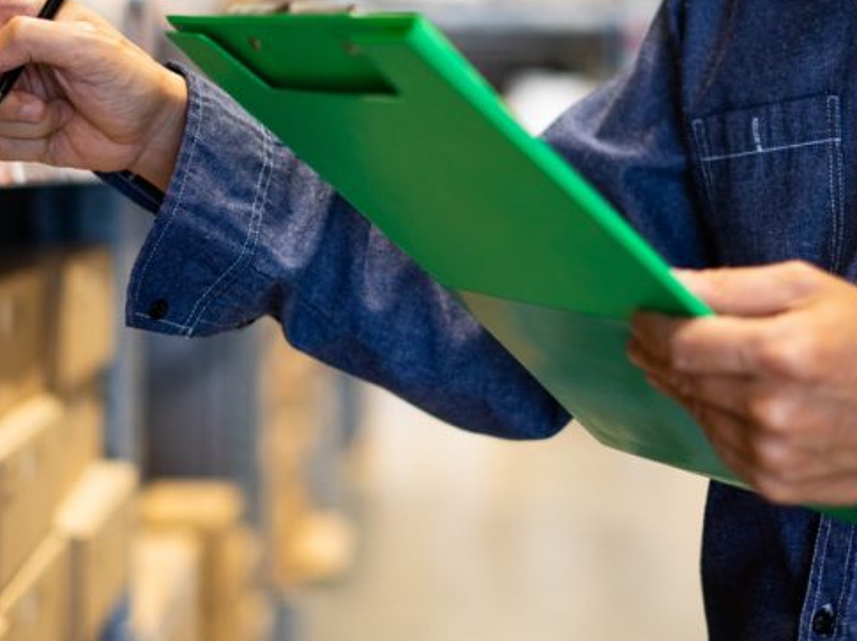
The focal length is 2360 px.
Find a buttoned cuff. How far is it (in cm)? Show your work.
Location: (205, 223)
Edges: (182, 334), (227, 98)
Span in pixels = √((227 − 182)² + (334 − 98)²) = 240 px
Real span ≈ 10.5 cm
Depth = focal length × real span / span in pixels = 2360 × 10.5 / 240 = 103.2 cm
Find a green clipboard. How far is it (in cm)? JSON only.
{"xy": [474, 209], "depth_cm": 83.4}
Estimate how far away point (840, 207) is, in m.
1.017
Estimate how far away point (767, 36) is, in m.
1.054
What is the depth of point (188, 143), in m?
1.002
